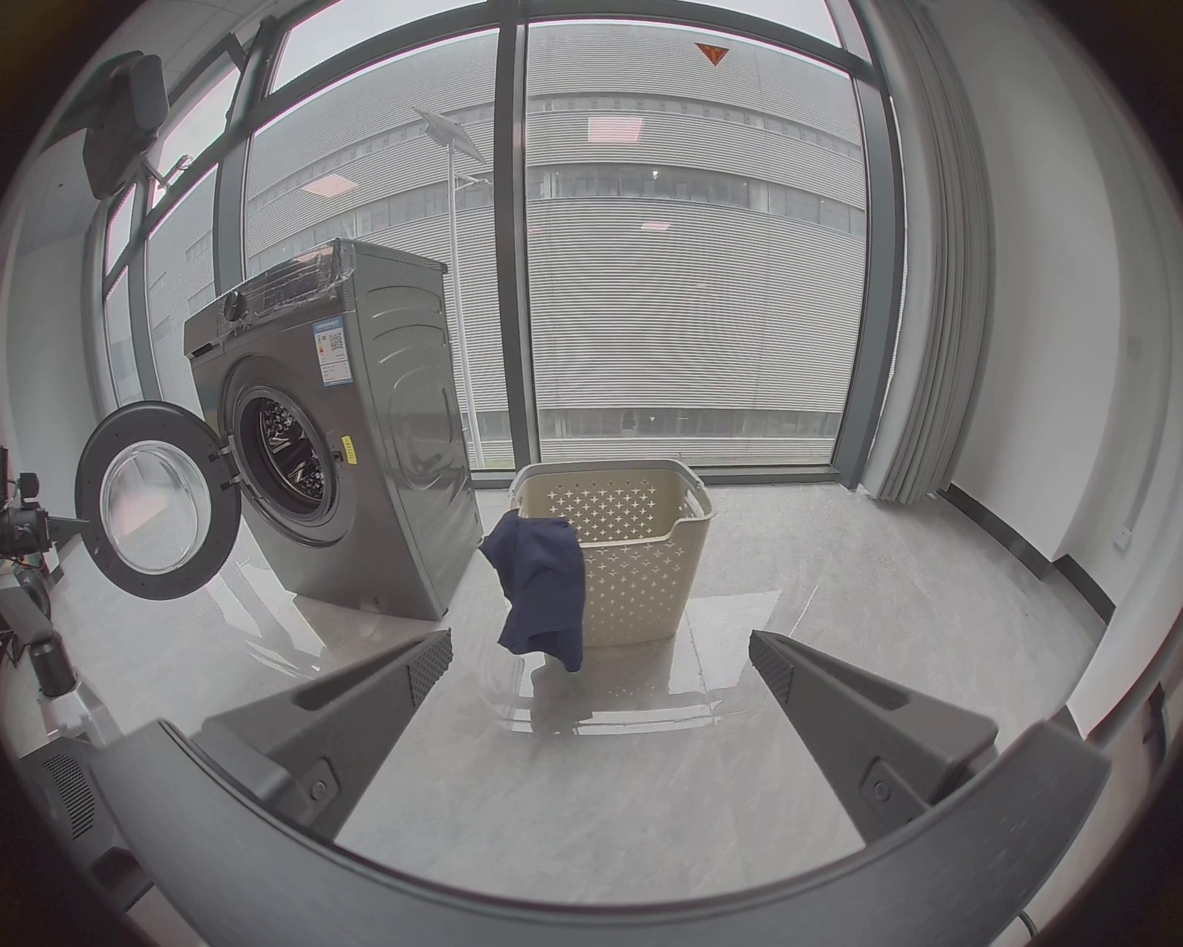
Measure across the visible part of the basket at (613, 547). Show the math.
True size ≈ 41.9 cm
Edge pixels: (610, 460), (617, 644)
Apparent size = √((617 − 610)² + (644 − 460)²) = 184 px
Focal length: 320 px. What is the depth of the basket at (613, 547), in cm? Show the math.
Distance = focal length × true size / apparent size = 320 × 41.9 / 184 = 72.9 cm
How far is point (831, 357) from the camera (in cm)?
116.1
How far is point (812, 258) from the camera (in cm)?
97.7
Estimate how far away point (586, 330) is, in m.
1.142
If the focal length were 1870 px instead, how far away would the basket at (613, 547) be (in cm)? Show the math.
Distance = focal length × true size / apparent size = 1870 × 41.9 / 184 = 425.8 cm
